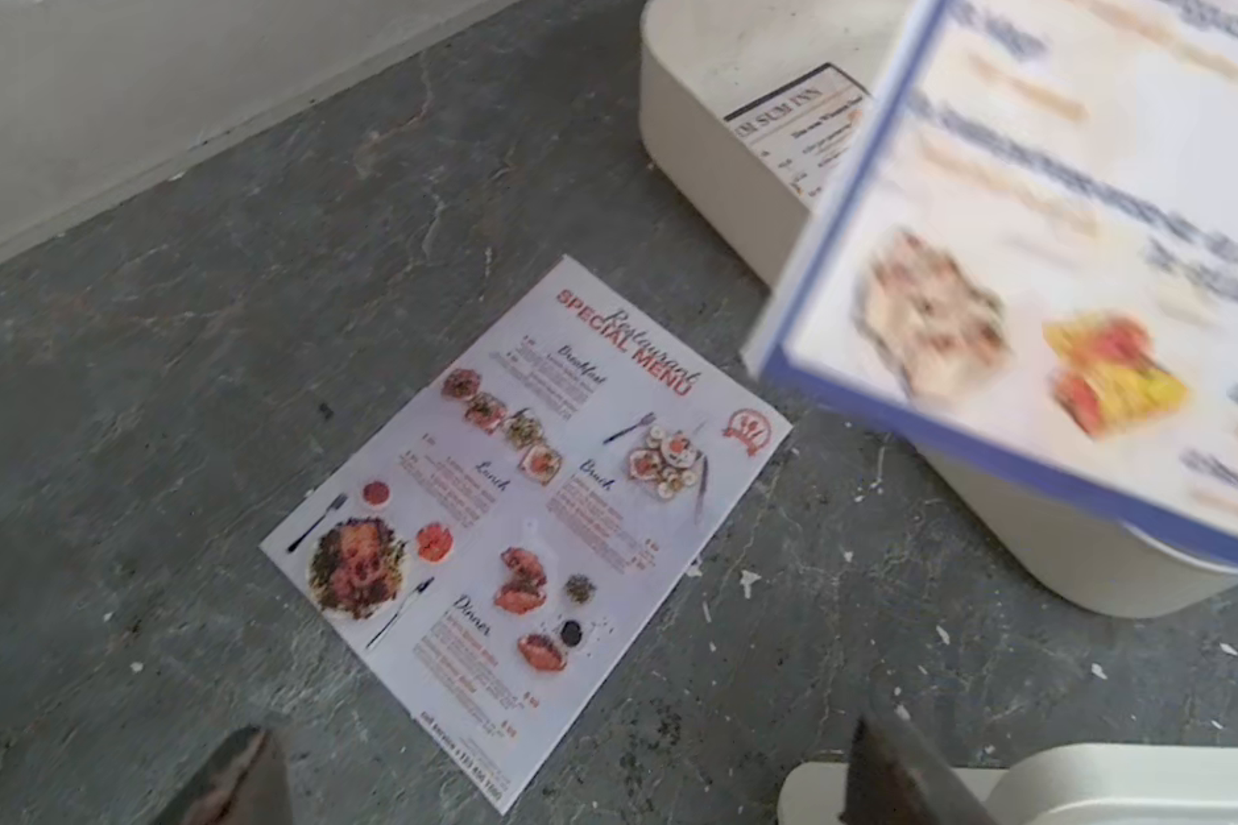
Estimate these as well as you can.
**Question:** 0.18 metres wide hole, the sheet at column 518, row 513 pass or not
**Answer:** yes

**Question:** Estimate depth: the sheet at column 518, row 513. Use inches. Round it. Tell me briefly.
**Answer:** The sheet at column 518, row 513 is at a depth of 15 inches.

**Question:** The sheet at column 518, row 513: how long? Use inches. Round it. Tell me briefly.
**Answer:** A ruler laid along the sheet at column 518, row 513 would read about 8 inches.

